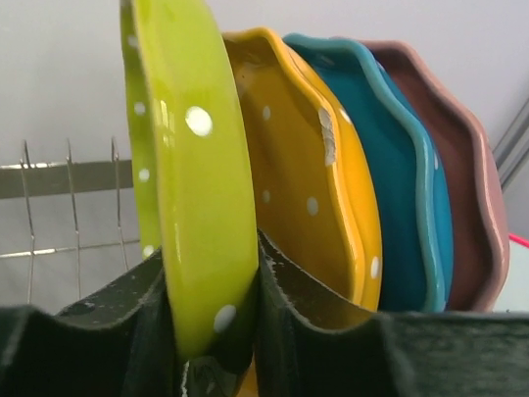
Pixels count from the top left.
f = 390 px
Measured along the approach axis, the fingertips are short of the blue plate at 397,143 by 1.9 cm.
The gap from the gripper tips to the green plate at 192,183 is around 6.0 cm.
With respect to the gripper tips, the lateral displacement of the blue plate at 397,143 is 6.5 cm right.
